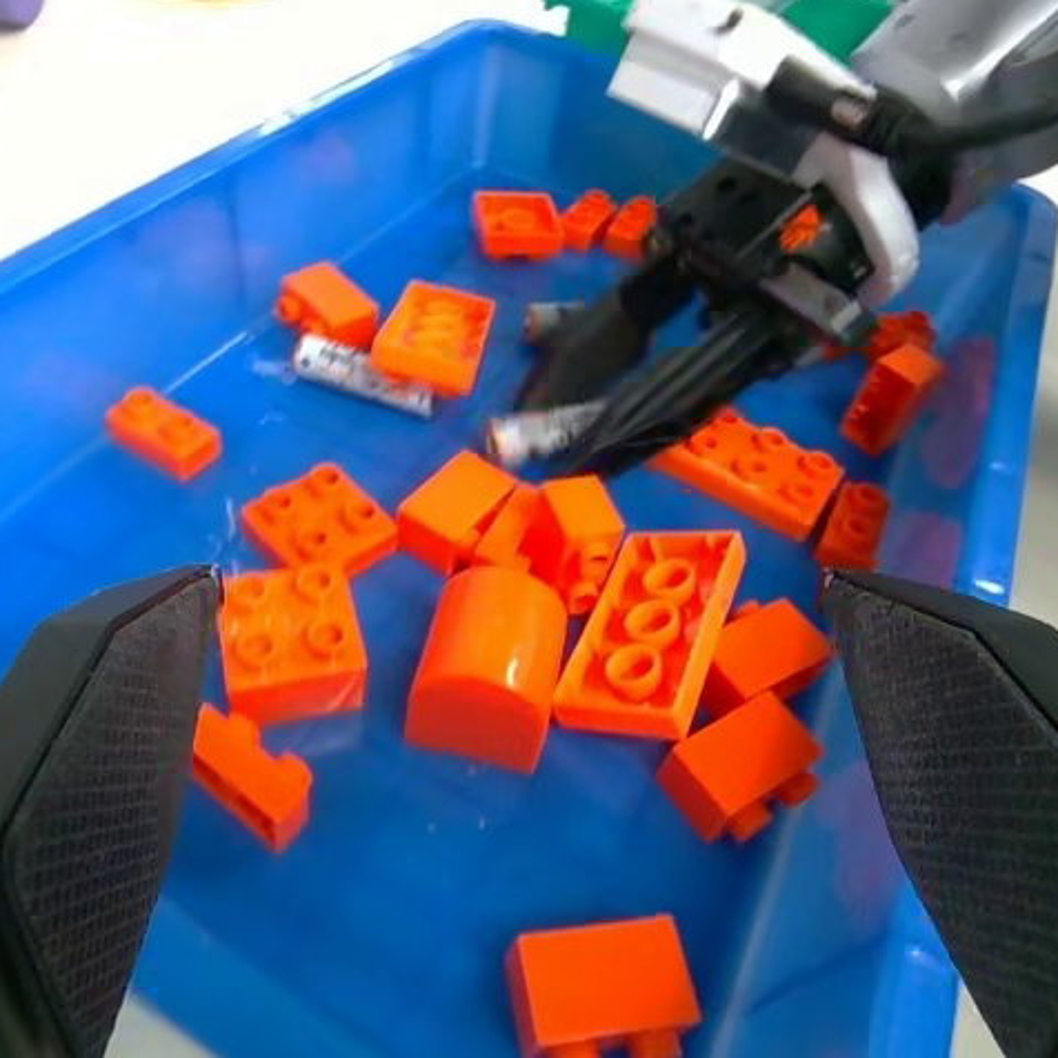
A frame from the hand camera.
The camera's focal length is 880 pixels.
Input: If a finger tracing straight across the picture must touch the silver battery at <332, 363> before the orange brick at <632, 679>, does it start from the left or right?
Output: Left.
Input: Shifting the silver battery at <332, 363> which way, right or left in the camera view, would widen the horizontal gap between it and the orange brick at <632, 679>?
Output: Left.
